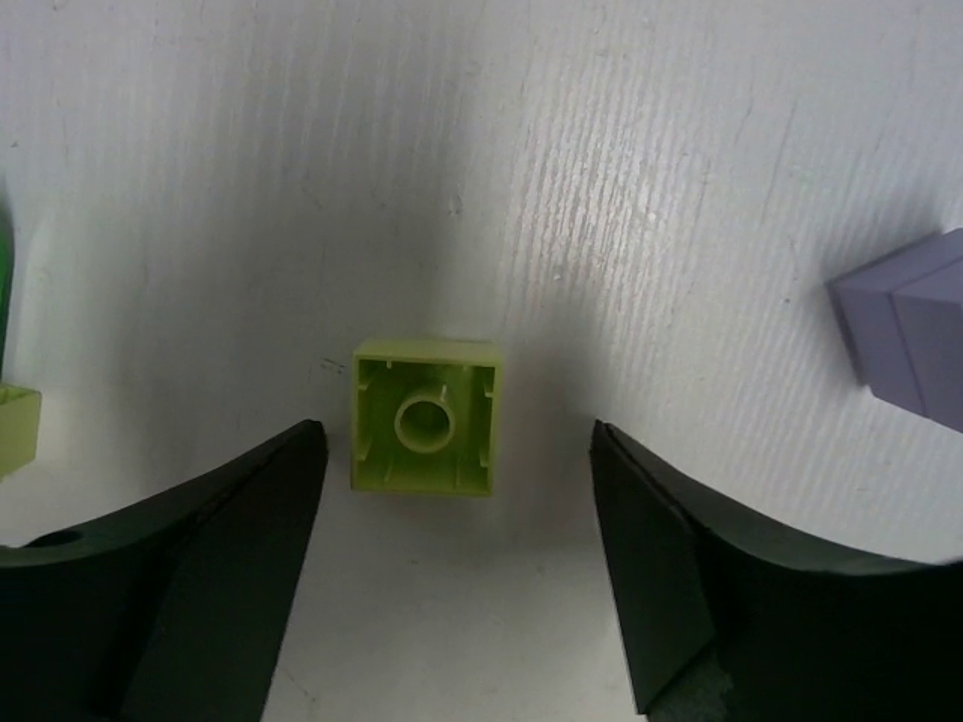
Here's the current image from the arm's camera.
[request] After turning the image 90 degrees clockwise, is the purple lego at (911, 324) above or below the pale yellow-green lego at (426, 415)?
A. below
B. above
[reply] A
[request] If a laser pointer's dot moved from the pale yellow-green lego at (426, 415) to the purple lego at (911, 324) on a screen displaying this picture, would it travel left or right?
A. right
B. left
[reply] A
